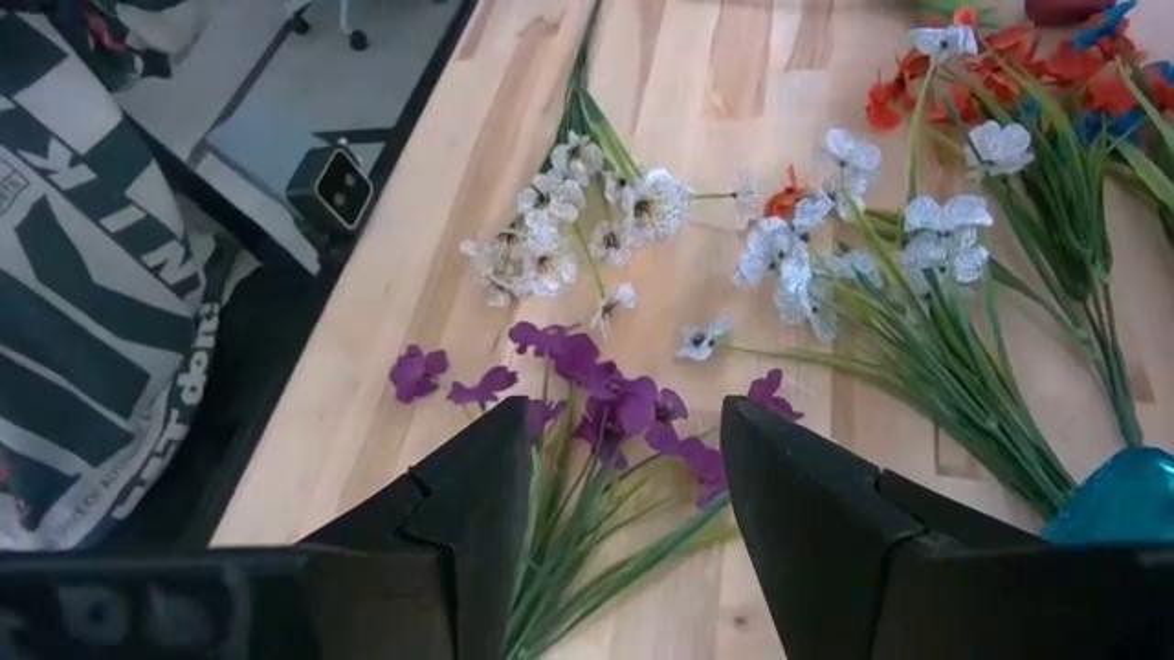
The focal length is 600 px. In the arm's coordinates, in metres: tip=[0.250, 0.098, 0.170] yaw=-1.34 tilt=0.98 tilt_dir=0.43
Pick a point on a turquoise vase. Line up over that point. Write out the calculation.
Turquoise vase: at (1119, 510)
Spot straight below the gripper: (729, 595)
Gap right in the picture ≈ 0.110 m
Gap up in the picture ≈ 0.001 m
Picture right, in the arm's axes = (cos(yaw), sin(yaw)) = (cos(-1.34), sin(-1.34)) = (0.229, -0.973)
Picture up, in the arm's axes = (-sin(yaw), cos(yaw)) = (0.973, 0.229)
Move = gap right × picture right + gap up × picture up = 0.110 × (0.229, -0.973) + 0.001 × (0.973, 0.229) = (0.026, -0.107) m
New position = tip + move = (0.250, 0.098) + (0.026, -0.107) = (0.276, -0.009) m
Distance to move = √(0.026² + (-0.107)²) = 0.110 m
Lined up to begin with (within 0.02 m)? 0.110 ≥ 0.02, so no
